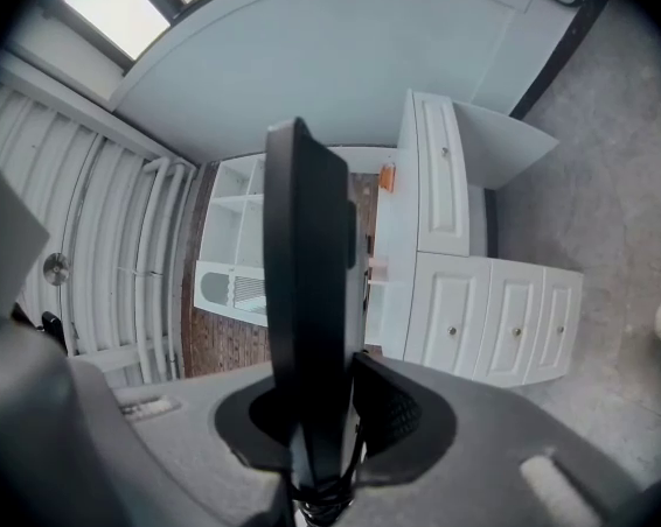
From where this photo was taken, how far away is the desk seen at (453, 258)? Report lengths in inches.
The desk seen at (453, 258) sits about 15.7 in away.
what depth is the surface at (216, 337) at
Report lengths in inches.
I'd say 52.1 in.
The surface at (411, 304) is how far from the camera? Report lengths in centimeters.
The camera is 41.4 cm from the surface at (411, 304).
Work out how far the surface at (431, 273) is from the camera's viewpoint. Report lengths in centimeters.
About 41.0 cm.
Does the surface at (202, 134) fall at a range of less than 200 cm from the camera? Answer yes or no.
yes
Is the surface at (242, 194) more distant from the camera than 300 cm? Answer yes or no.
no
